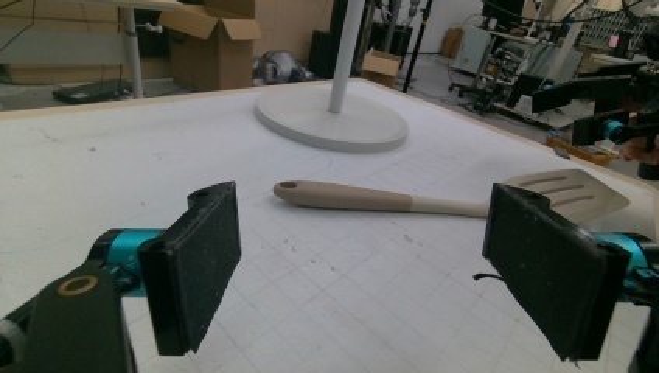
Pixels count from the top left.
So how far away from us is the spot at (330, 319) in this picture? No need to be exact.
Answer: 19 cm
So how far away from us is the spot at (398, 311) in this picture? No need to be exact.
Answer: 20 cm
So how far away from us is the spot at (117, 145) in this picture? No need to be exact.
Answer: 31 cm
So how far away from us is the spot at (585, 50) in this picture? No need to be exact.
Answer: 341 cm
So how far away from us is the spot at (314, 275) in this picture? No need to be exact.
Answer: 21 cm
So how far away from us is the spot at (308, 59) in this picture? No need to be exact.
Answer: 317 cm
